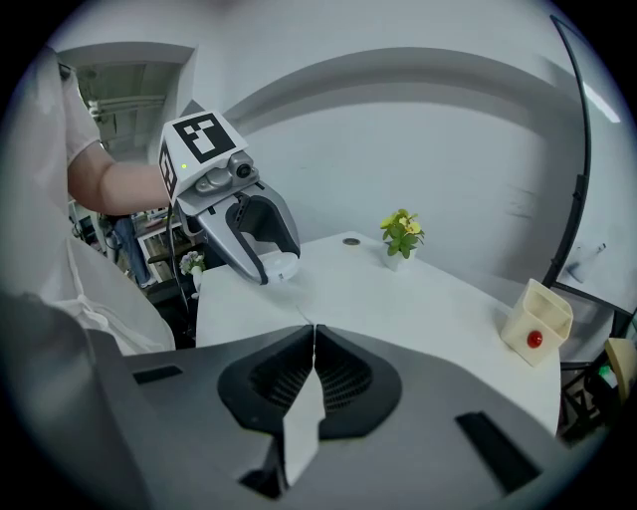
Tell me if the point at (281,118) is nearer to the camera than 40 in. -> yes
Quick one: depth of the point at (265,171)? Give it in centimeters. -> Close to 87.4 cm.
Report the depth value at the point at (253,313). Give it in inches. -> I'd say 10.8 in.
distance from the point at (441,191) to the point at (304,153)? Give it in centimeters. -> Approximately 67.2 cm.
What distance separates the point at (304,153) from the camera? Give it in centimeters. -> I'd say 70.3 cm.
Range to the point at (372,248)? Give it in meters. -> It's roughly 0.514 m from the lens.
